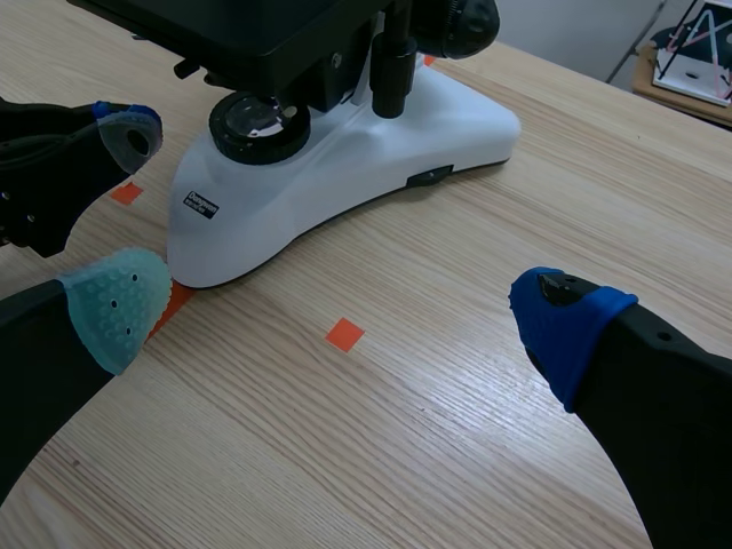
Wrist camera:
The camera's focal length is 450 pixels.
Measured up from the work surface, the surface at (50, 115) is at 4.7 in.
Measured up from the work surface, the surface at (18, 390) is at 8.1 in.
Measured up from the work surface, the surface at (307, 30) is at 7.2 in.
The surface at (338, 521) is 0.0 in above the work surface.
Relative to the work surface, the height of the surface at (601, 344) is 8.0 in.
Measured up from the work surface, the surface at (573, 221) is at 0.0 in.
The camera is 11.1 in above the work surface.
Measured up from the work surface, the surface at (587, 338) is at 8.0 in.
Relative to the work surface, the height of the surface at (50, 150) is 5.1 in.
